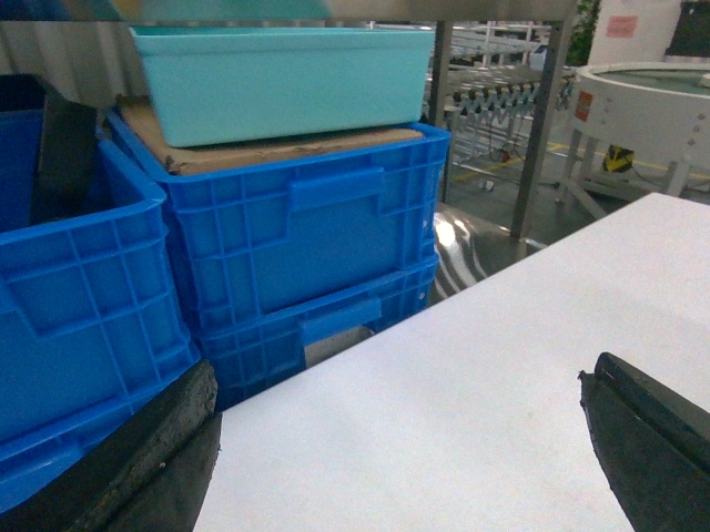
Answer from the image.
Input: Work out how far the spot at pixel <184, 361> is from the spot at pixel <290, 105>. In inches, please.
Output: About 10.9 in.
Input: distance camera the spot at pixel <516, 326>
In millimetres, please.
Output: About 538 mm.
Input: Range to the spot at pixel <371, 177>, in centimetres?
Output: About 44.7 cm.
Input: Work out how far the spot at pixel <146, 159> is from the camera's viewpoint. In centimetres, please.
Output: About 41.5 cm.
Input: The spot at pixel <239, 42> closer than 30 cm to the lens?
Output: No.
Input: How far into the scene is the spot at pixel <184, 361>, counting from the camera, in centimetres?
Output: About 38.9 cm.
